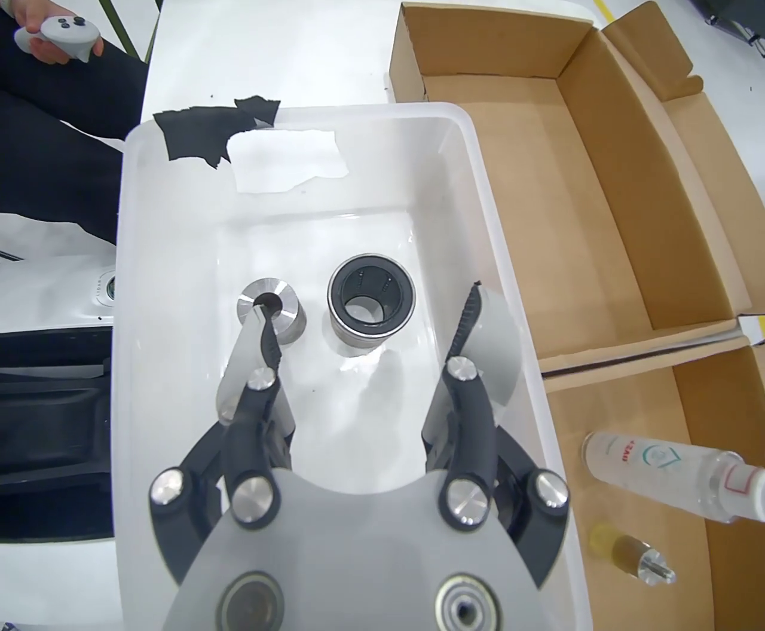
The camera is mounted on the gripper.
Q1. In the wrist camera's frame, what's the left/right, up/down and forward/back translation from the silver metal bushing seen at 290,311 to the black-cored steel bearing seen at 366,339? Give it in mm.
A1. 47 millimeters to the right / 16 millimeters down / 7 millimeters back

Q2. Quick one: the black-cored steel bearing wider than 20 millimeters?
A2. yes

